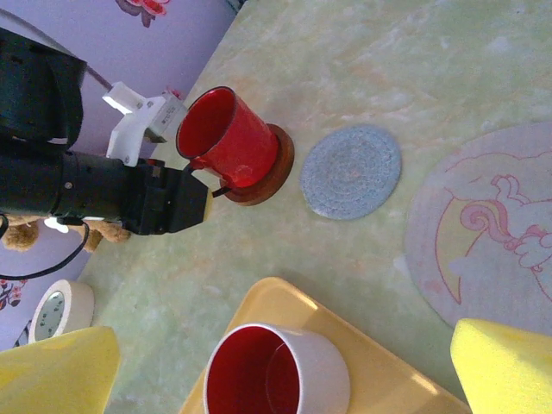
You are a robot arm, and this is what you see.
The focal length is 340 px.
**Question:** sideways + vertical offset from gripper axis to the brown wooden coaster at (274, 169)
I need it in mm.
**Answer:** 6mm to the left and 51mm down.

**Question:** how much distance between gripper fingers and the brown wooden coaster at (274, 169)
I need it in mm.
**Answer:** 307mm.

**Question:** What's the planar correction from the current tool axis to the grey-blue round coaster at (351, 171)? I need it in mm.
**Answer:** 71mm to the right and 36mm down.

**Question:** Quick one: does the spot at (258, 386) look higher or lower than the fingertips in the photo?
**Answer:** Lower.

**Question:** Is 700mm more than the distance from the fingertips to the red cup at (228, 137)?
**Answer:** Yes.

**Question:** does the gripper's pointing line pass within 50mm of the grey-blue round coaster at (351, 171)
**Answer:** No.

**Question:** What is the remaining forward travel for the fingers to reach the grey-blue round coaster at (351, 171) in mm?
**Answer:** 254mm.

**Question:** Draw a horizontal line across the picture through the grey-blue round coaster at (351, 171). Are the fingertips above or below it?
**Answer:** Below.

